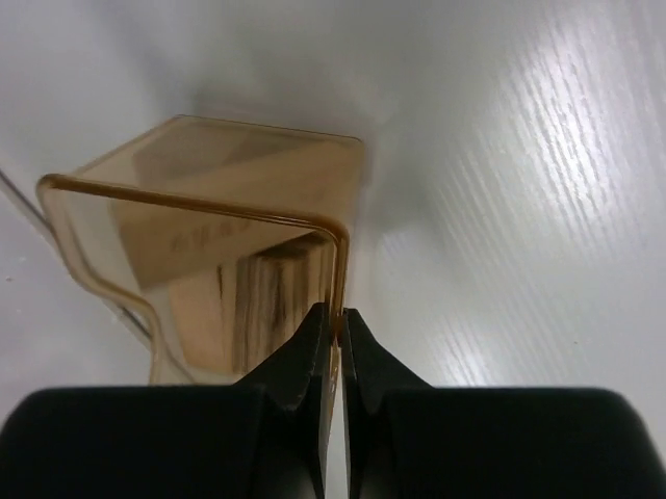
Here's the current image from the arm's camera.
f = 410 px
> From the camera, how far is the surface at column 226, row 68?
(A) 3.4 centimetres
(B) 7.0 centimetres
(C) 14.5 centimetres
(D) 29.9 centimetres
C
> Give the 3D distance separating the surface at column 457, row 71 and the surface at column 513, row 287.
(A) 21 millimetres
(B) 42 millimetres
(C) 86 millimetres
C
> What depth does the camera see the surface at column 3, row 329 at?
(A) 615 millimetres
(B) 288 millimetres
B
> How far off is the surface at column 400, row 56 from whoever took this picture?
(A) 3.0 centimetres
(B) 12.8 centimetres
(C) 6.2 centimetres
B
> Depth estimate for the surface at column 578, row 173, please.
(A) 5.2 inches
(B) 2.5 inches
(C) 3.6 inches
A
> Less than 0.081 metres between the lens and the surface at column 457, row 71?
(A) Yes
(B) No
B
